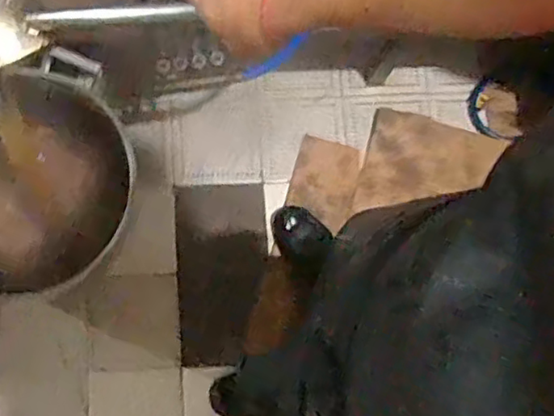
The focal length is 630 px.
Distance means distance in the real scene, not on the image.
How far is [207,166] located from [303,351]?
0.456 metres

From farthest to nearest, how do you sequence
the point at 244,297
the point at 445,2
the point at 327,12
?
the point at 244,297, the point at 327,12, the point at 445,2

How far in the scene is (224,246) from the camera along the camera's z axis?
140.1 centimetres

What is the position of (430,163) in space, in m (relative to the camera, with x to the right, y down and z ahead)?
(0.325, -0.096, 1.457)

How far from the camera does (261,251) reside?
4.616 ft

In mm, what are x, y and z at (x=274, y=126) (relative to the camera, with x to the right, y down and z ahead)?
(-13, -182, 1434)

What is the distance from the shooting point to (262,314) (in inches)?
54.48

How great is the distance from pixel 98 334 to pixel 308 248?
0.479 m

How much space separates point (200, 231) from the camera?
139.7cm

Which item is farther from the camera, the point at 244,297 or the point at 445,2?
the point at 244,297

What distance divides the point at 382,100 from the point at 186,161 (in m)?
0.459

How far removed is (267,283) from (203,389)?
0.887 ft

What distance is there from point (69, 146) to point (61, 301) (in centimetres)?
33.7

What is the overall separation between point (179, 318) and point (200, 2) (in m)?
0.905

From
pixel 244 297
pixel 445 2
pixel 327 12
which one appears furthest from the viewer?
pixel 244 297

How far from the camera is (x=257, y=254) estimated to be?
4.616ft

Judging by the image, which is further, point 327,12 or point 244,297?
point 244,297

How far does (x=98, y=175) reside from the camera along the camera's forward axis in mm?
1213

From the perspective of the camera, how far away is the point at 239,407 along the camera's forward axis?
4.321 feet

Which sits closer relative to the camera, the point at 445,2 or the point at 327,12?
the point at 445,2

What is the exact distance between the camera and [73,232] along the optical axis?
1.198 meters

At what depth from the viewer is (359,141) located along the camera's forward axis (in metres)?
1.450

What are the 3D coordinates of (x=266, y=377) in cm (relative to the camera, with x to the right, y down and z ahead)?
(-2.8, 36.4, 134.6)
